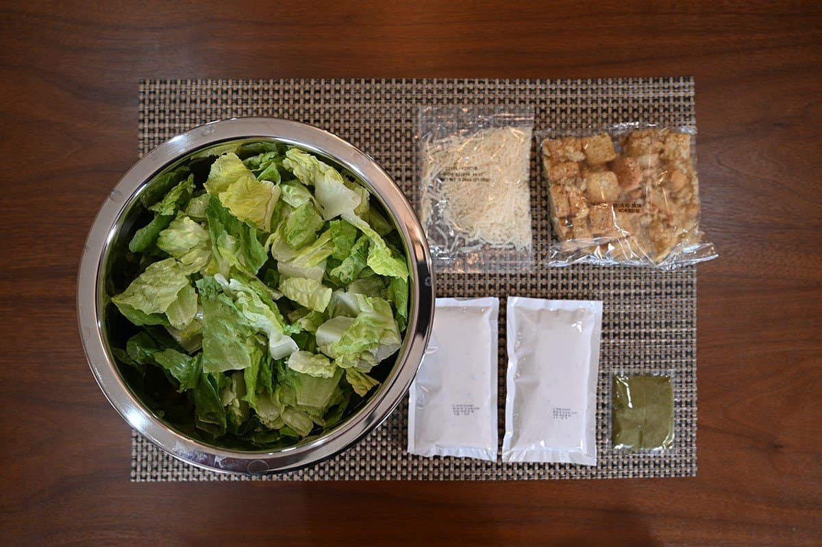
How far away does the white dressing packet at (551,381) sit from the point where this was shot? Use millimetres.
~624 mm
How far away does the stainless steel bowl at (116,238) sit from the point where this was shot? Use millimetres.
~509 mm
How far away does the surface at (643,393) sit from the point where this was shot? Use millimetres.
~629 mm
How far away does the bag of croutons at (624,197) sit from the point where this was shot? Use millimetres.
~624 mm
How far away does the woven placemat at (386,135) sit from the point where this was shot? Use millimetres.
~630 mm
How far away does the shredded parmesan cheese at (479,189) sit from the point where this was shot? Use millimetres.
~618 mm
